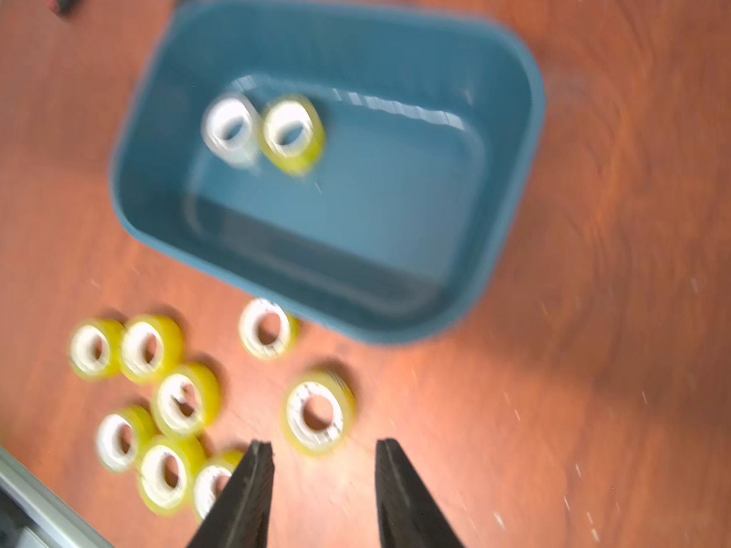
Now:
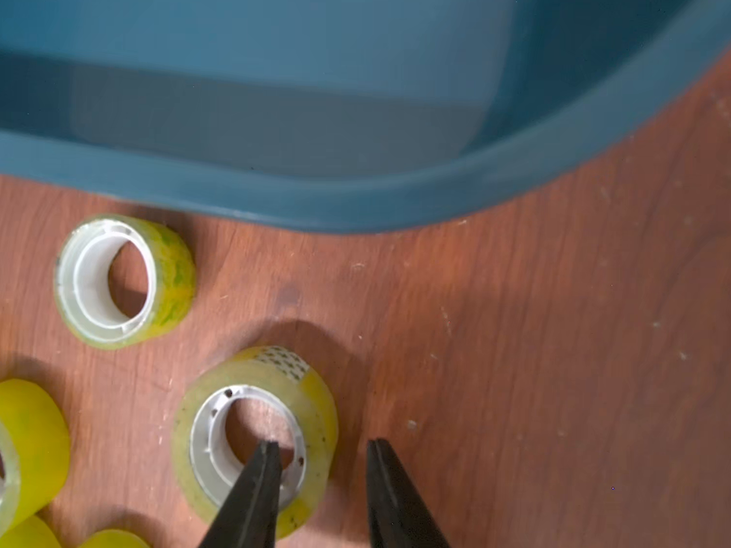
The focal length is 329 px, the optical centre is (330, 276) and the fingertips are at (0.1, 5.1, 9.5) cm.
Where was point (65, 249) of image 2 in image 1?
[246, 308]
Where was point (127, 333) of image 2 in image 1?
[266, 352]
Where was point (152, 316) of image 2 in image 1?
[281, 347]
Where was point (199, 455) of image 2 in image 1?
[291, 416]
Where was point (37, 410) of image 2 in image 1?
[209, 381]
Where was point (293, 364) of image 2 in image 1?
[340, 382]
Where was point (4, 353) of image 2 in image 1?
[193, 349]
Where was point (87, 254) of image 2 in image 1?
[255, 312]
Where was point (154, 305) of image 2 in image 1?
[283, 343]
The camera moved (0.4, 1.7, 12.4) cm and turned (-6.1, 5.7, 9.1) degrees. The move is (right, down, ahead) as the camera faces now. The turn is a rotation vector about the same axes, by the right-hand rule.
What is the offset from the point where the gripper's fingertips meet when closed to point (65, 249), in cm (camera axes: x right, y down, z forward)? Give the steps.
Match in image 1: (246, 308)
Lens distortion: small
With the camera's turn undone = (246, 308) rotated by (6.1, -5.7, -9.1) degrees = (214, 289)
Parallax in x = 214 − 65 = 149 px
Pixels from centre = 214 − 330 = -116 px
Depth = (focal length × move right − pixels from centre × move ahead) ÷ parallax = (329 × 0.4 − (-116) × 12.4) ÷ 149 = (131.6 − (-1438.4)) ÷ 149 = 1570 ÷ 149 = 10.5 cm
Right of the camera = (x − centre x) × depth ÷ focal length = (65 − 330) × 10.5 ÷ 329 = -8.5 cm
Down from the camera = (y − centre y) × depth ÷ focal length = (249 − 276) × 10.5 ÷ 329 = -0.9 cm
Offset = (right, down, depth) − fingertips = (-8.5, -0.9, 10.5) − (0.1, 5.1, 9.5) = (-8.6, -6.0, 1.0) cm
Would the fingertips close on that exact spot? no
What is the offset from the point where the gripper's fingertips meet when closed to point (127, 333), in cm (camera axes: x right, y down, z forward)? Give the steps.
Match in image 1: (266, 352)
Lens distortion: small
With the camera's turn undone = (266, 352) rotated by (6.1, -5.7, -9.1) degrees = (243, 329)
Parallax in x = 243 − 127 = 116 px
Pixels from centre = 243 − 330 = -87 px
Depth = (focal length × move right − pixels from centre × move ahead) ÷ parallax = (329 × 0.4 − (-87) × 12.4) ÷ 116 = (131.6 − (-1078.8)) ÷ 116 = 1210.4 ÷ 116 = 10.4 cm
Right of the camera = (x − centre x) × depth ÷ focal length = (127 − 330) × 10.4 ÷ 329 = -6.4 cm
Down from the camera = (y − centre y) × depth ÷ focal length = (333 − 276) × 10.4 ÷ 329 = 1.8 cm
Offset = (right, down, depth) − fingertips = (-6.4, 1.8, 10.4) − (0.1, 5.1, 9.5) = (-6.5, -3.3, 0.9) cm
Would the fingertips close on that exact spot? no
